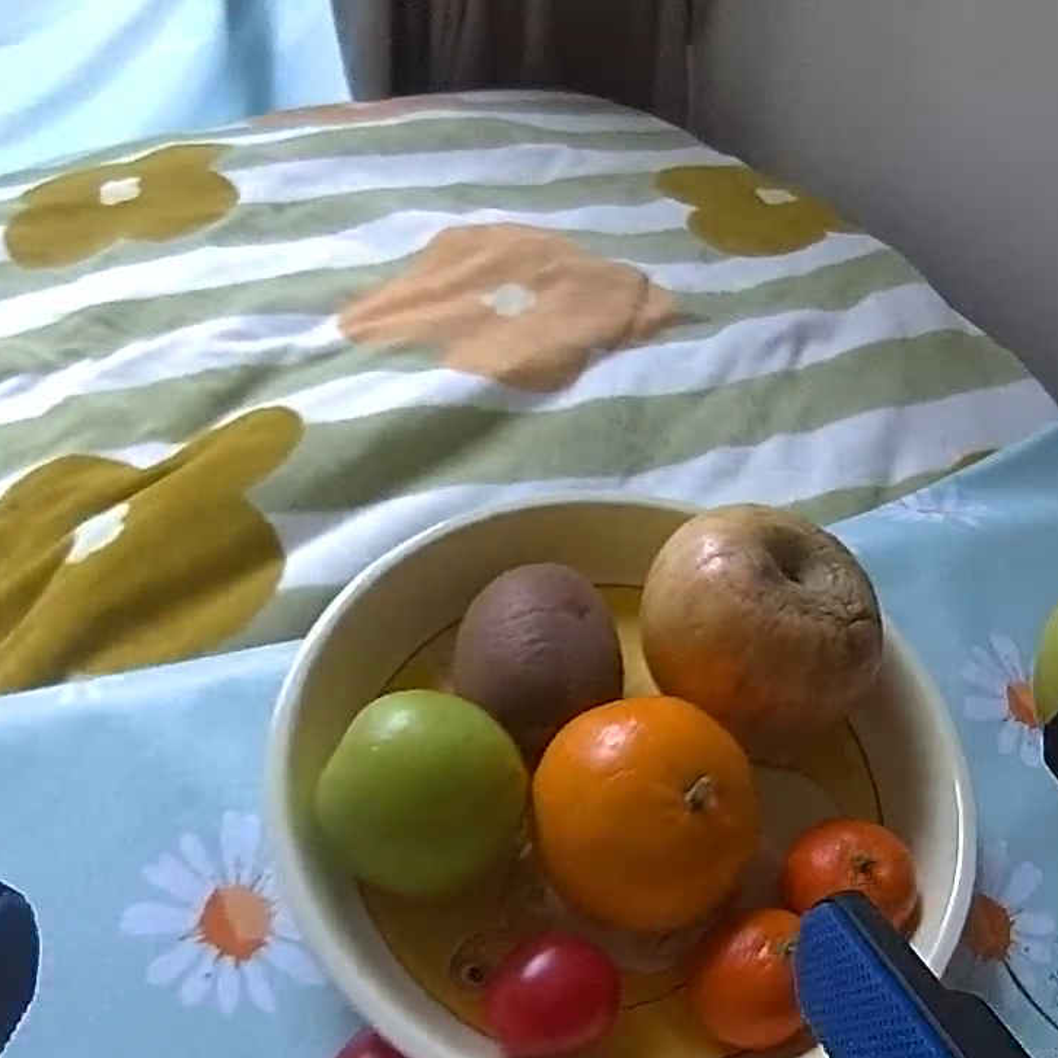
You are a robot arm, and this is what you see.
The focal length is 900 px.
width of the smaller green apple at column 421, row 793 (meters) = 0.05
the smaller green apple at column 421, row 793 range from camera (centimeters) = 21
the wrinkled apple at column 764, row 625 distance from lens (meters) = 0.22
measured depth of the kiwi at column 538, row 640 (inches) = 10
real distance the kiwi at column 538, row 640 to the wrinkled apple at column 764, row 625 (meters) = 0.06
